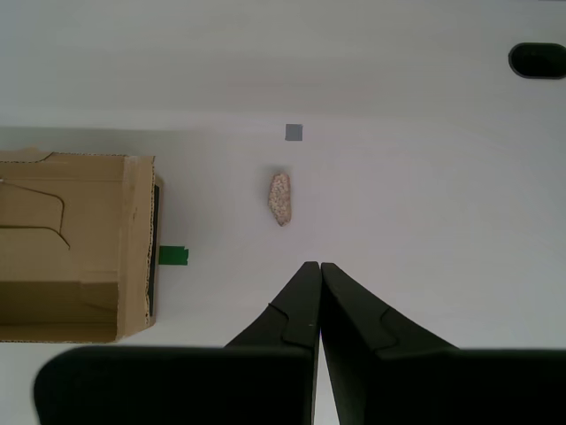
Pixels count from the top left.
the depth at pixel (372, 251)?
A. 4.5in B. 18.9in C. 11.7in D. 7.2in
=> B. 18.9in
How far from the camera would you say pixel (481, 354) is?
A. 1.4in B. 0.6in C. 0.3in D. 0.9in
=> A. 1.4in
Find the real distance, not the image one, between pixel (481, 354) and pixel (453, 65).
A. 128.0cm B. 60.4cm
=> B. 60.4cm
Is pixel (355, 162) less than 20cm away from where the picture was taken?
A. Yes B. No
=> B. No
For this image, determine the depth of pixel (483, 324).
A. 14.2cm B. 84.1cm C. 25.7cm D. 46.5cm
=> D. 46.5cm
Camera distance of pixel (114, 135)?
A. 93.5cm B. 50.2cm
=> B. 50.2cm
